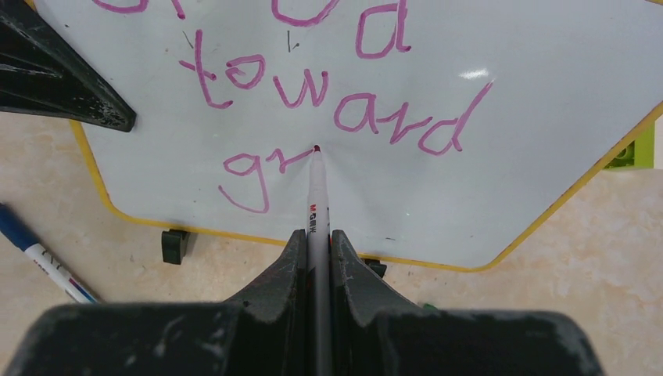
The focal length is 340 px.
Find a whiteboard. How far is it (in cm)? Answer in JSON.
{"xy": [471, 99], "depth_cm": 16.6}
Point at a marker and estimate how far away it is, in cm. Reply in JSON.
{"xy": [15, 230], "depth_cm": 24.4}
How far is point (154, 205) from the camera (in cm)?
23.1
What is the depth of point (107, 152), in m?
0.198
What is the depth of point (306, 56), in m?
0.153
